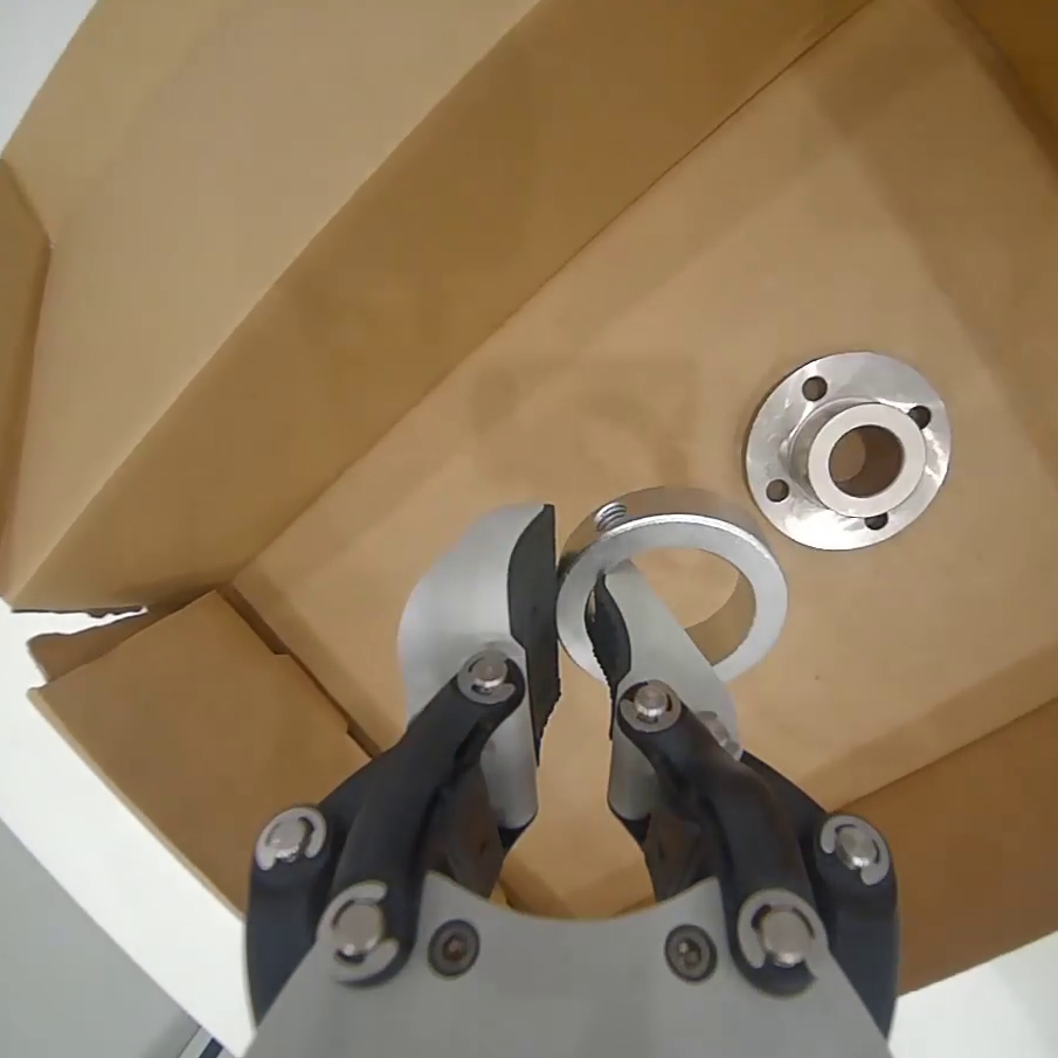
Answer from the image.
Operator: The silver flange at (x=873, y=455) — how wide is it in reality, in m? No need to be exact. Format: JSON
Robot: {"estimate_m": 0.06}
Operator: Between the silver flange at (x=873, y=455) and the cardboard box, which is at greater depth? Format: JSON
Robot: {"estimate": "silver flange"}
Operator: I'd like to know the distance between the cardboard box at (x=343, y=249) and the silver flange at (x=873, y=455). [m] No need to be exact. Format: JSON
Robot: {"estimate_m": 0.15}
